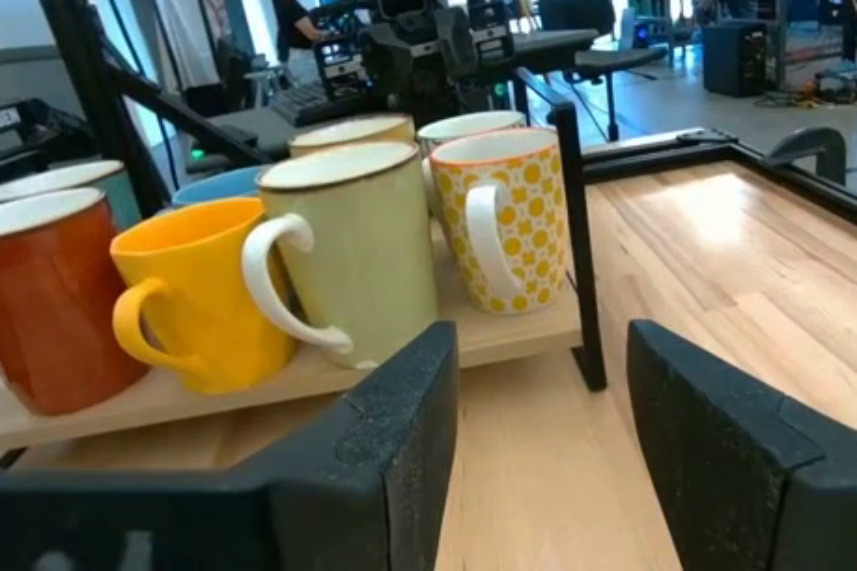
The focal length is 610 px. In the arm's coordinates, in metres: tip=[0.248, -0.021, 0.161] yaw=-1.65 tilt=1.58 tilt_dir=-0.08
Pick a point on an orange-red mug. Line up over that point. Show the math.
Orange-red mug: at (12, 303)
Where the gripper would land: below the picture
Error right in the picture ≈ -0.281 m
Error up in the picture ≈ 0.199 m
Picture right, in the arm's axes = (cos(yaw), sin(yaw)) = (cos(-1.65), sin(-1.65)) = (-0.079, -0.997)
Picture up, in the arm's axes = (-sin(yaw), cos(yaw)) = (0.997, -0.079)
Move = error right · picture right + error up · picture up = -0.281 · (-0.079, -0.997) + 0.199 · (0.997, -0.079) = (0.221, 0.264) m
Goal = tip + move = (0.248, -0.021) + (0.221, 0.264) = (0.469, 0.243) m
Distance to move = √(0.221² + 0.264²) = 0.344 m
Lined up before moving (within 0.02 m)? 0.344 ≥ 0.02, so no
